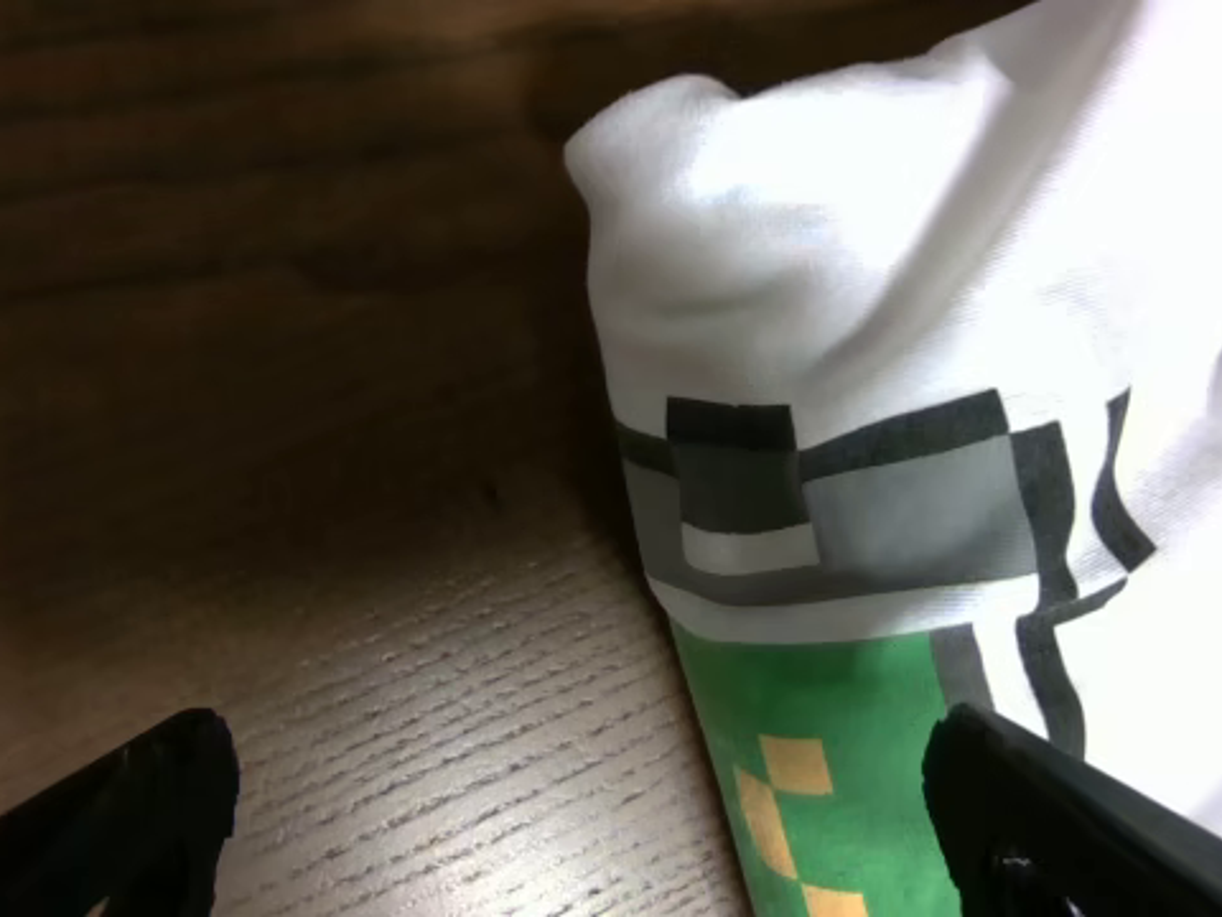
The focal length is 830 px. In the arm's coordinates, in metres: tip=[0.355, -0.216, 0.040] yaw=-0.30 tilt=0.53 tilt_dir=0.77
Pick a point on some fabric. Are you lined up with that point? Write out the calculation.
Fabric: pixel (994, 266)
Going straight down, the gripper lands at: (501, 653)
Error right in the image: about 0.067 m
Error up in the image: about 0.064 m
Image right, in the arm's axes = (cos(yaw), sin(yaw)) = (cos(-0.30), sin(-0.30)) = (0.955, -0.296)
Image up, in the arm's axes = (-sin(yaw), cos(yaw)) = (0.296, 0.955)
Move = error right * image right + error up * image up = 0.067 * (0.955, -0.296) + 0.064 * (0.296, 0.955) = (0.083, 0.041) m
Goal = tip + move = (0.355, -0.216) + (0.083, 0.041) = (0.438, -0.175) m
Length of the move = sqrt(0.083^2 + 0.041^2) = 0.093 m
Lined up (within 0.02 m)? 0.093 >= 0.02, so no
